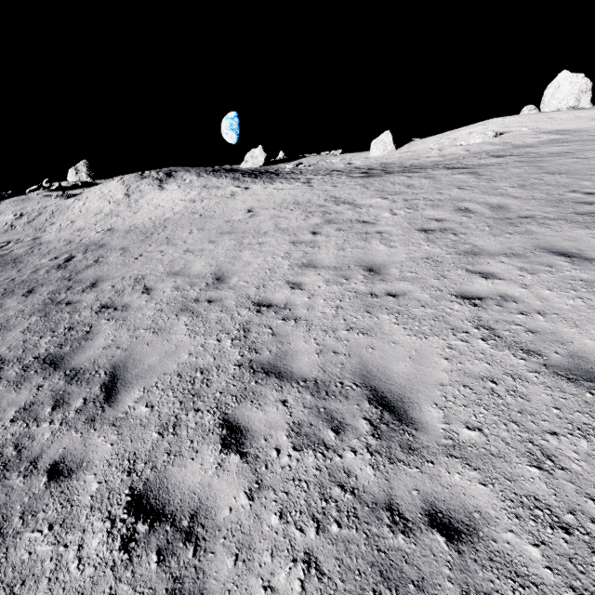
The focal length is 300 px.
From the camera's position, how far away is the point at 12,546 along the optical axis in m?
2.78

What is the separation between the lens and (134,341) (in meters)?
5.80

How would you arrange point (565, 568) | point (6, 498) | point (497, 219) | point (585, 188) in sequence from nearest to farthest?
point (565, 568), point (6, 498), point (497, 219), point (585, 188)

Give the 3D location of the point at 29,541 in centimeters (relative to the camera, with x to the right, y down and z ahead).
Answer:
(-253, 230, 280)

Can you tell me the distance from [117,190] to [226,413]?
91.1ft

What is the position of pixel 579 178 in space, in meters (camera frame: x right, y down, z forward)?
(10.60, -4.45, 11.18)

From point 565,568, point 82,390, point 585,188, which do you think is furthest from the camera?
point 585,188

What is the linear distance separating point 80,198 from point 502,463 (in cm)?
3088

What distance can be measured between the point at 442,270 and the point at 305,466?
540cm

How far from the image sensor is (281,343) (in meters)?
5.18

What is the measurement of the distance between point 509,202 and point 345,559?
459 inches

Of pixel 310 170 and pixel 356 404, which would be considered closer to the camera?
pixel 356 404

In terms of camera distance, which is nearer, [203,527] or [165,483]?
[203,527]

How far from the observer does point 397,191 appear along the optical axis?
1451 centimetres

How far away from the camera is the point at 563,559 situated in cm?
225

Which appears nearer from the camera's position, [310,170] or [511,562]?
[511,562]

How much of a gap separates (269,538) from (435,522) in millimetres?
1450

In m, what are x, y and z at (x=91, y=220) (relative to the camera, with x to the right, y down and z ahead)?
(-13.76, -5.12, 19.88)

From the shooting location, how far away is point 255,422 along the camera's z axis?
373 cm

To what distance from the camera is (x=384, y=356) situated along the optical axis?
14.9 ft

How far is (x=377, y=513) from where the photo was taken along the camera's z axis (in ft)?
8.78

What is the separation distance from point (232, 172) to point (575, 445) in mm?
30922

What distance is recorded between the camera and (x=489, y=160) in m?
18.1
